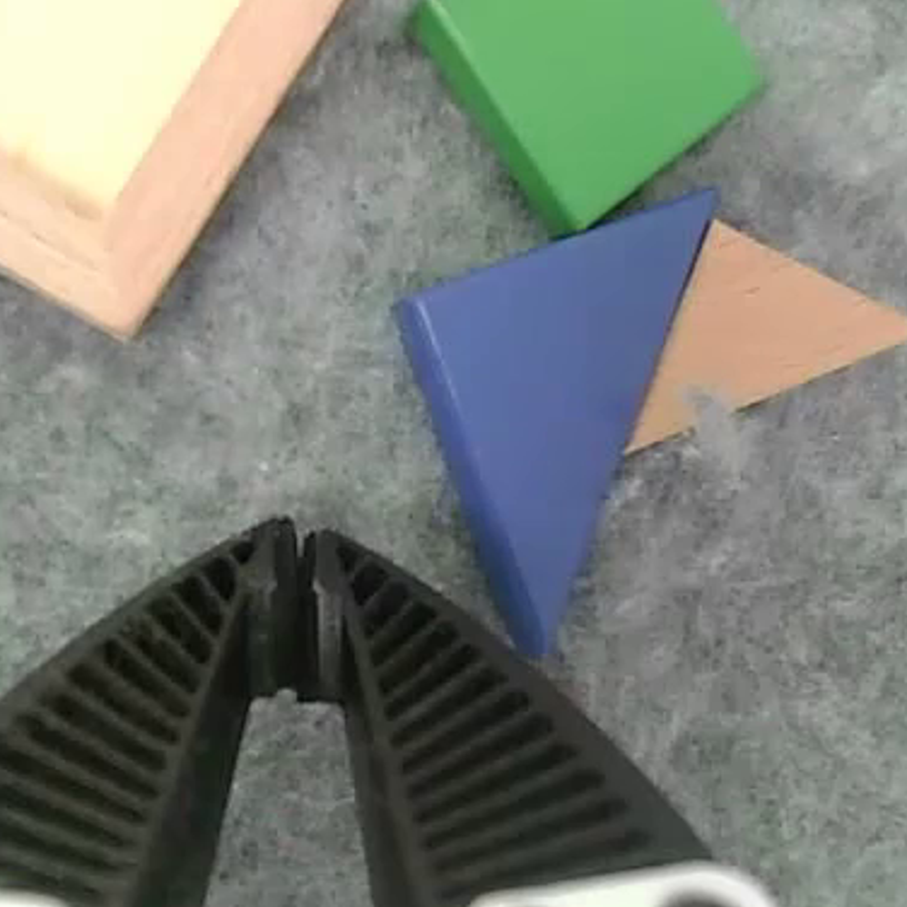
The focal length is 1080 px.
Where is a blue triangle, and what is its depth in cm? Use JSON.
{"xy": [534, 353], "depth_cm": 13.8}
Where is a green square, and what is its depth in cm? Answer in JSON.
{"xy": [582, 39], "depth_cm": 14.2}
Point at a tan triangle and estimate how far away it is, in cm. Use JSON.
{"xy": [765, 324], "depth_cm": 14.7}
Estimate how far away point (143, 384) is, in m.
0.135
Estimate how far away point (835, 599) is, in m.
0.158
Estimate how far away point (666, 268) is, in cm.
14.3
